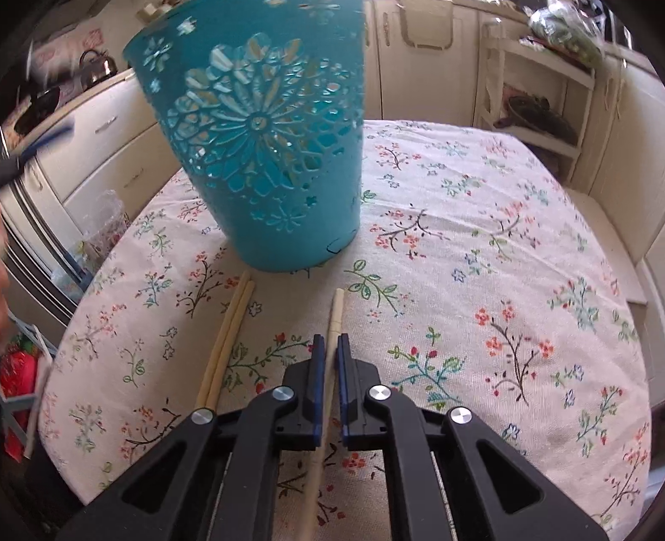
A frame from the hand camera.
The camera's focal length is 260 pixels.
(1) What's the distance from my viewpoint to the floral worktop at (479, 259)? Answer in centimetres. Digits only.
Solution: 15.2
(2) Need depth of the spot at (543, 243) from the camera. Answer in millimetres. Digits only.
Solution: 152
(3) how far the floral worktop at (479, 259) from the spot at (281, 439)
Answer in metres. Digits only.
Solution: 0.154
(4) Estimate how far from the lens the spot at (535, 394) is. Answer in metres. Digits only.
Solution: 0.090
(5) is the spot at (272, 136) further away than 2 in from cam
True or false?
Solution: true
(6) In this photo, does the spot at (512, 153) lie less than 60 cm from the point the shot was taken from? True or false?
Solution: true
